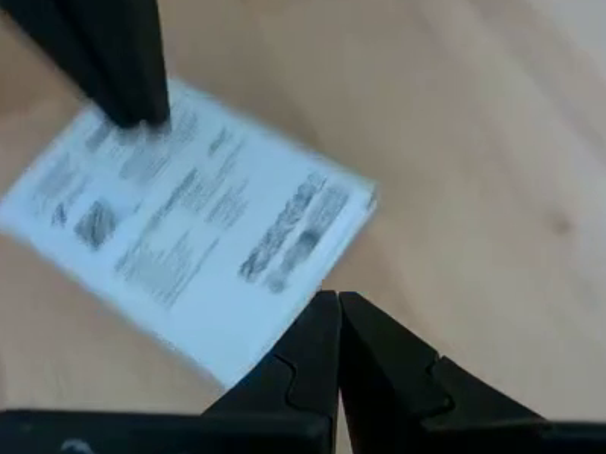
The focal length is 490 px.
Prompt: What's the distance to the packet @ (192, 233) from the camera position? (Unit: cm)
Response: The depth is 16.9 centimetres.

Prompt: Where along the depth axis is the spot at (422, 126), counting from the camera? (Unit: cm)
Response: 20.1 centimetres.

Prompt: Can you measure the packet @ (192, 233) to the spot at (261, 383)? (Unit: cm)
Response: Roughly 11.2 centimetres in a straight line.

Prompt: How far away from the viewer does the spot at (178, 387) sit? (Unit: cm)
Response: Somewhere near 16.3 centimetres.

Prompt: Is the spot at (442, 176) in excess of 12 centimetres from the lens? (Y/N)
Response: Y

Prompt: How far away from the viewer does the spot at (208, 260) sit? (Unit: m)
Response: 0.165 metres, roughly.

